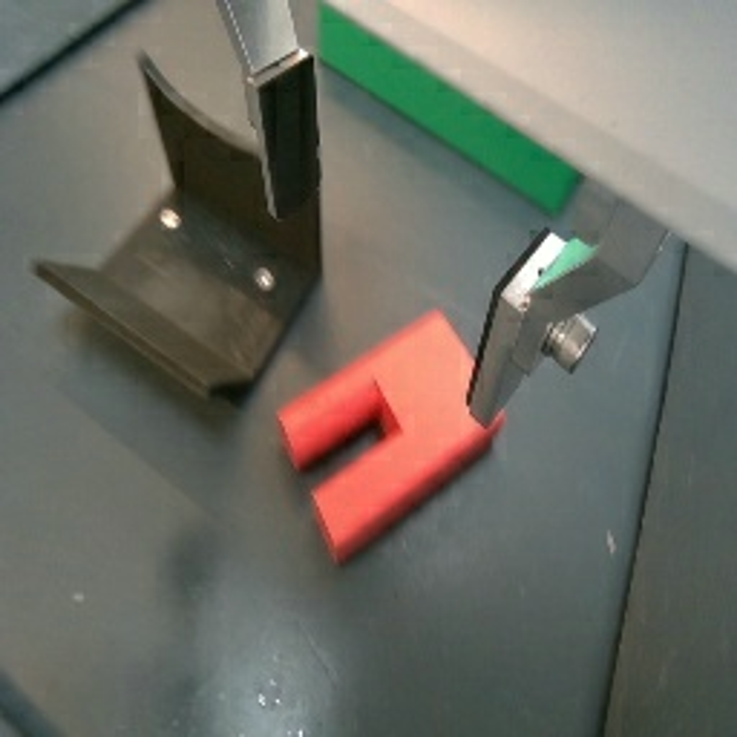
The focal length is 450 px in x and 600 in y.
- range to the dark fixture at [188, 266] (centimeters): 28.2
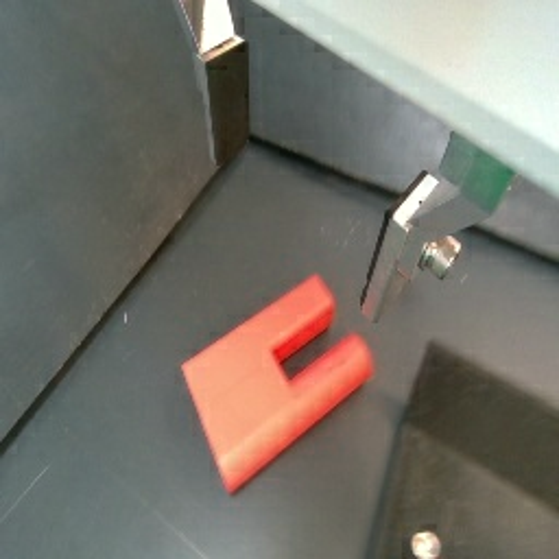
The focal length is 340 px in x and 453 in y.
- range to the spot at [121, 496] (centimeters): 19.5
